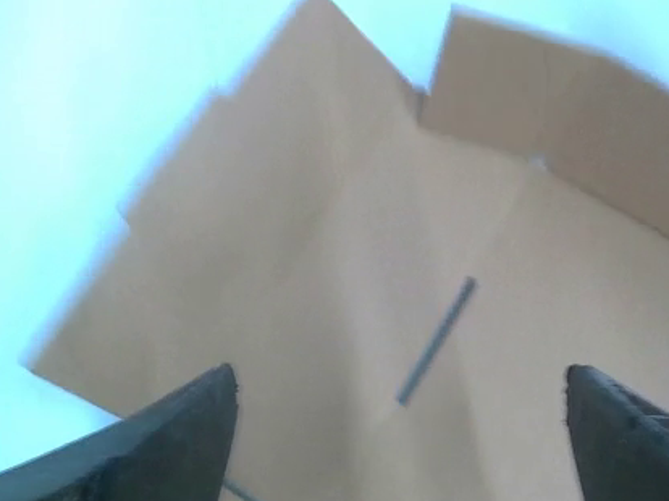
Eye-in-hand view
I need to know which of the spot at 100,139 and the spot at 600,162 is farther from the camera.
1: the spot at 100,139
2: the spot at 600,162
Answer: 1
I need to know which of the spot at 128,42 and the paper box at 642,319 is farther from the camera.
1: the paper box at 642,319
2: the spot at 128,42
Answer: 2
I need to know which of the spot at 37,307 and the spot at 26,58 is farther from the camera.
1: the spot at 26,58
2: the spot at 37,307
Answer: 1
I'd like the distance from the camera to the spot at 264,167.
1: 53 centimetres
2: 38 centimetres
3: 19 centimetres
4: 26 centimetres
Answer: 4
how far away is the spot at 467,63 from the camera in this shot
1: 10 centimetres
2: 26 centimetres
3: 16 centimetres
4: 43 centimetres
Answer: 2
